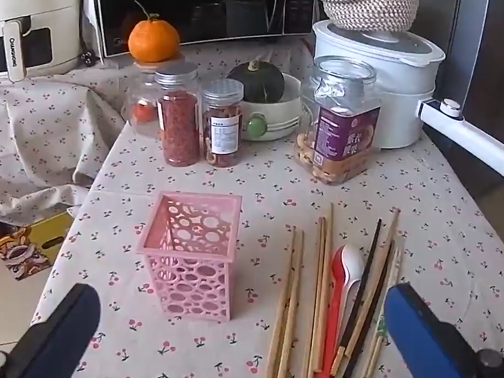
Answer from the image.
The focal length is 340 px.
Splitting the picture with one vertical line so the nut jar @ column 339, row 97 and the squash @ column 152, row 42 land on different sides, which side gets the nut jar: left or right? Format: JSON
=> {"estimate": "right"}
Would it be wrong to deny that the squash is to the right of the nut jar, from the camera's perspective? Format: JSON
=> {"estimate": "no"}
